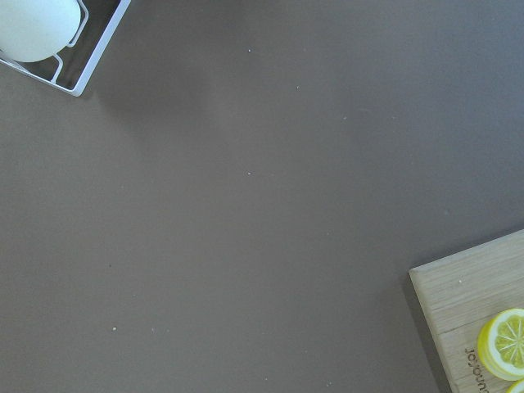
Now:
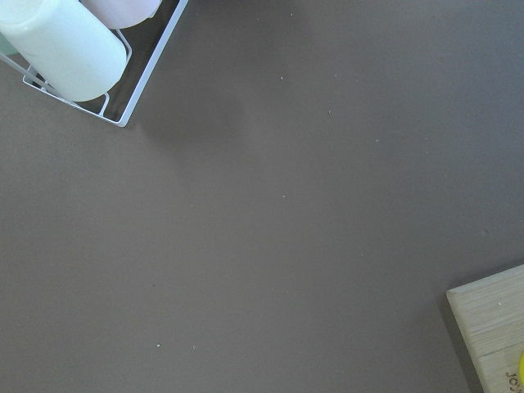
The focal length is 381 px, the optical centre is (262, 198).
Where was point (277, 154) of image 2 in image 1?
[243, 129]
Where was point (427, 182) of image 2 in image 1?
[393, 161]
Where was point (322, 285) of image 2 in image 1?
[287, 264]
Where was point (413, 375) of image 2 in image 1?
[376, 353]
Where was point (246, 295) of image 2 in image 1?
[208, 275]
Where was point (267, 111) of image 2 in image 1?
[233, 85]
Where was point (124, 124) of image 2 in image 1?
[78, 93]
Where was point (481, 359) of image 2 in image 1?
[441, 336]
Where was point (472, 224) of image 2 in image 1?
[436, 204]
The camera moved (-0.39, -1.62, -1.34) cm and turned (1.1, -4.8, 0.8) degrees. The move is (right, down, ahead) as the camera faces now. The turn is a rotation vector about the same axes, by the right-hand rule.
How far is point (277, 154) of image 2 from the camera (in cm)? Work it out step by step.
Match in image 1: (243, 129)
Lens distortion: small
Without the rotation = (243, 129) rotated by (-1.1, 4.8, -0.8) degrees = (274, 137)
Disparity in y = 137 - 154 = -17 px
Pixels from centre = 137 - 198 = -61 px
Depth = (focal length × move down - pixels from centre × move ahead) / disparity = (381 × (-1.62) - (-61) × (-1.34)) / (-17) = (-617.22 - 81.74) / (-17) = -698.96 / (-17) = 41.1 cm
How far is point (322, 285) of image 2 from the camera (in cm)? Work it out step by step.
Match in image 1: (287, 264)
Lens distortion: small
Without the rotation = (287, 264) rotated by (-1.1, 4.8, -0.8) degrees = (320, 272)
Disparity in y = 272 - 285 = -13 px
Pixels from centre = 272 - 198 = 74 px
Depth = (focal length × move down - pixels from centre × move ahead) / disparity = (381 × (-1.62) - 74 × (-1.34)) / (-13) = (-617.22 - (-99.16)) / (-13) = -518.06 / (-13) = 39.9 cm
